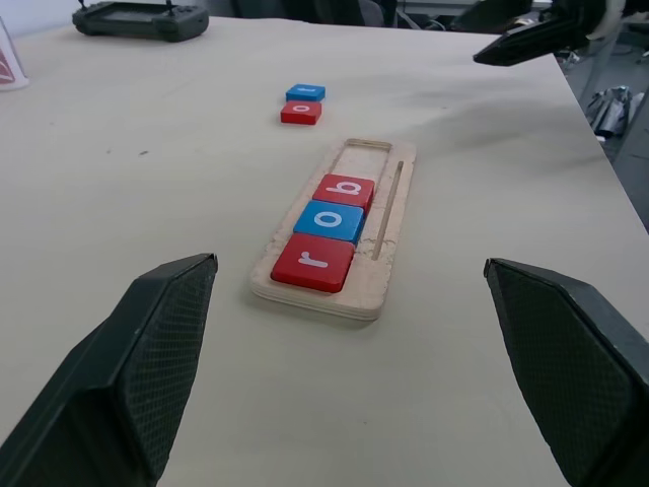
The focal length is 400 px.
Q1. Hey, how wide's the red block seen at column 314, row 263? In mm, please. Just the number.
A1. 33

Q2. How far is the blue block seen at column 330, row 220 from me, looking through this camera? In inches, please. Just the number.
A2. 8.5

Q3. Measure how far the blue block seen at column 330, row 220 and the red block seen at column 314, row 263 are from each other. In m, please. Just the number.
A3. 0.036

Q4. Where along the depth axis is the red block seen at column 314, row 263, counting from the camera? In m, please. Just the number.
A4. 0.190

